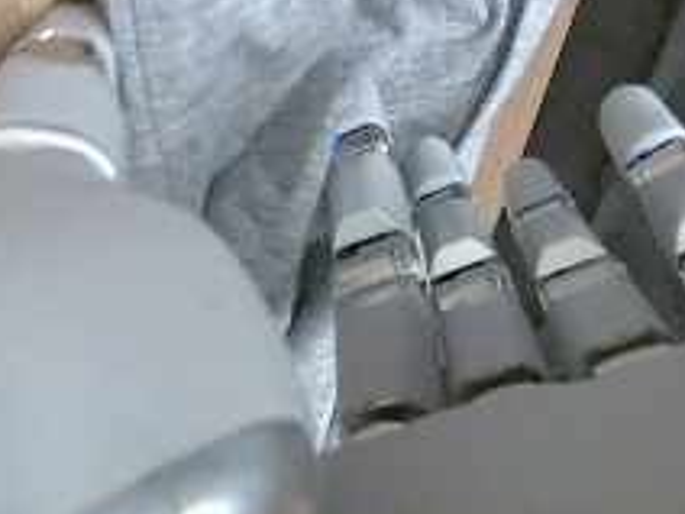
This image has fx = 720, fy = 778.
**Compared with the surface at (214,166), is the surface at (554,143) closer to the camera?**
No

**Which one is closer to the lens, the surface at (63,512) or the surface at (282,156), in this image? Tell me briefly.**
The surface at (63,512).

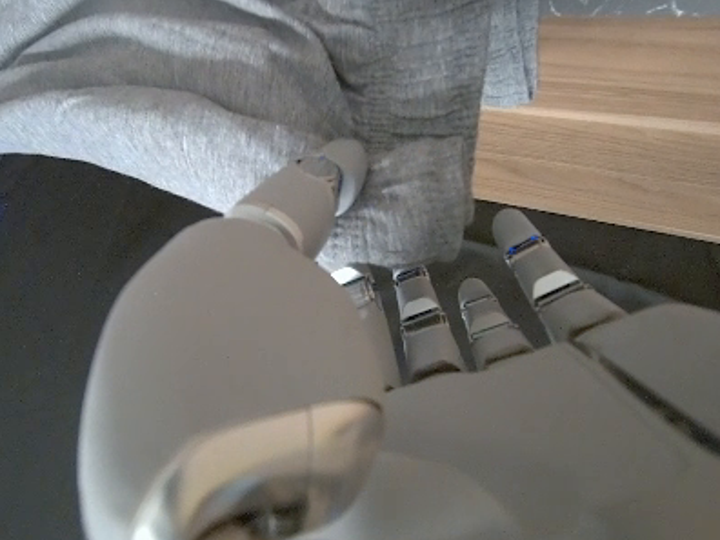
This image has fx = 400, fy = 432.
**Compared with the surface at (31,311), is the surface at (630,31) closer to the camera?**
Yes

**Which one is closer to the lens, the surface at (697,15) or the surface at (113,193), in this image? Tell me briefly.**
The surface at (697,15).

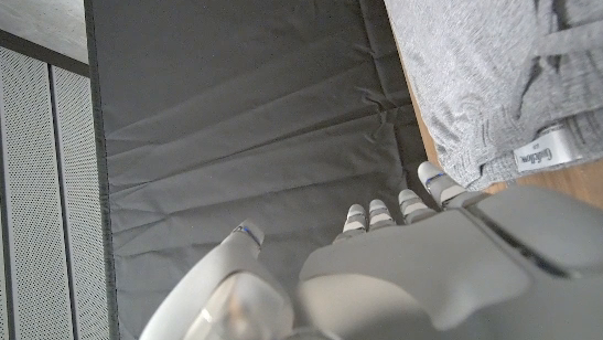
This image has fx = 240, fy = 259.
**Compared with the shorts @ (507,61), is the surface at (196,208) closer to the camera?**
No

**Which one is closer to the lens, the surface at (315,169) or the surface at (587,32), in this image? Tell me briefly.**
The surface at (587,32).

